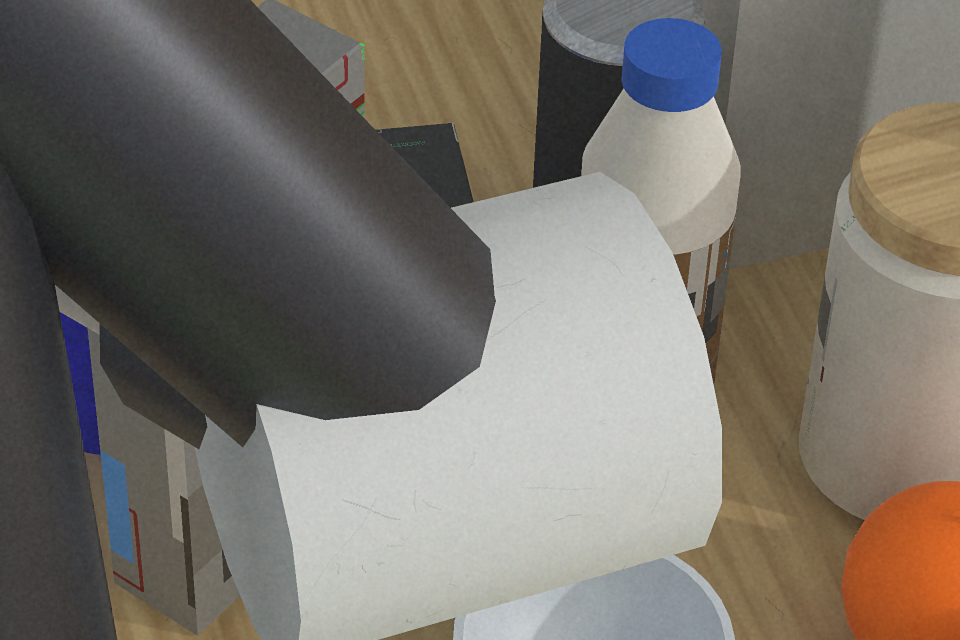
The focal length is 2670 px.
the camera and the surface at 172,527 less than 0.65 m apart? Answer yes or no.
No.
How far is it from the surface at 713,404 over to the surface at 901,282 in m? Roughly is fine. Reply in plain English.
The distance separating the surface at 713,404 and the surface at 901,282 is roughly 0.31 m.
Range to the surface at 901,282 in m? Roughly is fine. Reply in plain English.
Looking through the camera, the surface at 901,282 is about 0.81 m away.
